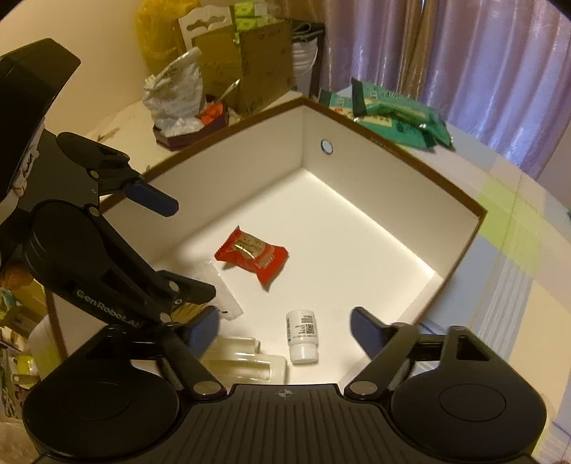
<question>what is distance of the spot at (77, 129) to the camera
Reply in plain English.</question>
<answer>Somewhere near 101.6 centimetres.</answer>
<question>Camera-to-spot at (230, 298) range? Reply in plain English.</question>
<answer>The camera is 26.3 centimetres from the spot at (230, 298).</answer>
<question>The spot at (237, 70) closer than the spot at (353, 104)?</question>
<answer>no</answer>
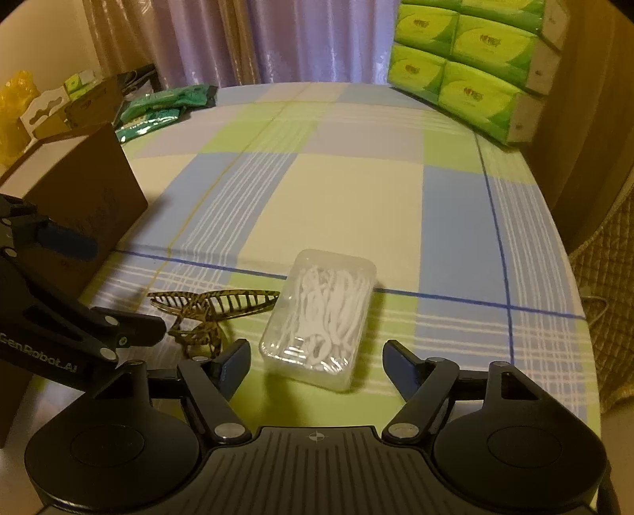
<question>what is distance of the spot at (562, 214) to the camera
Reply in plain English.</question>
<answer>Somewhere near 55.7 centimetres.</answer>
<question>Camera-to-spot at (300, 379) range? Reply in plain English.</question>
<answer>The camera is 17.2 centimetres from the spot at (300, 379).</answer>
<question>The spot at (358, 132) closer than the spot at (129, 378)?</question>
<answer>no</answer>
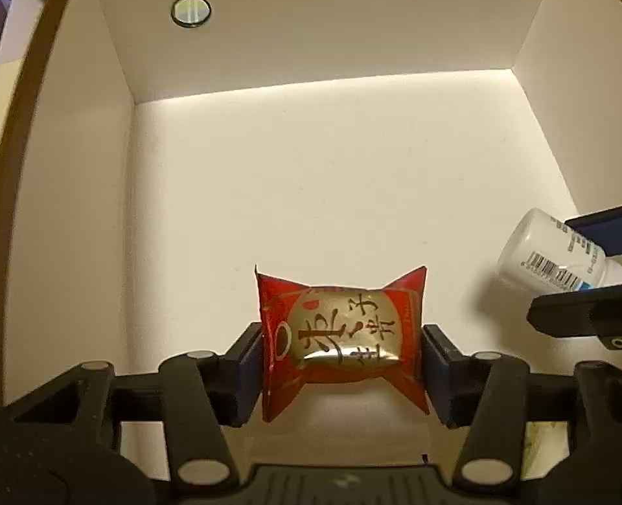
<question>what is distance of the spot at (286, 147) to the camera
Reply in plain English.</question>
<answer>Somewhere near 24.6 centimetres.</answer>
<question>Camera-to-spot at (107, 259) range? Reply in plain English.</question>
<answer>The camera is 19.3 centimetres from the spot at (107, 259).</answer>
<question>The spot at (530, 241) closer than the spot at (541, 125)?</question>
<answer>yes</answer>
